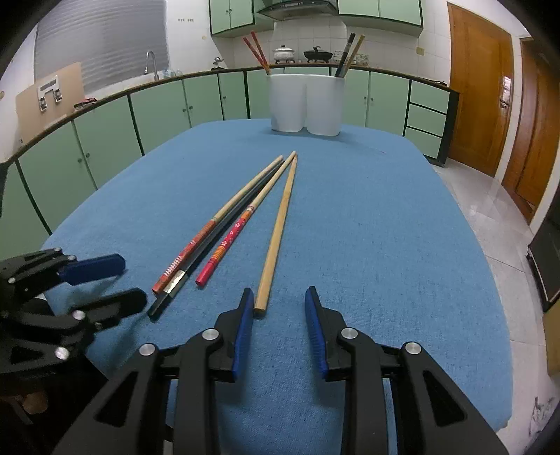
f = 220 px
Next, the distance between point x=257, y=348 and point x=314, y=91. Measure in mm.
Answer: 402 mm
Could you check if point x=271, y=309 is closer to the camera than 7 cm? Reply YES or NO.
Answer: NO
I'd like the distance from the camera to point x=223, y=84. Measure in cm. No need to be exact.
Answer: 166 cm
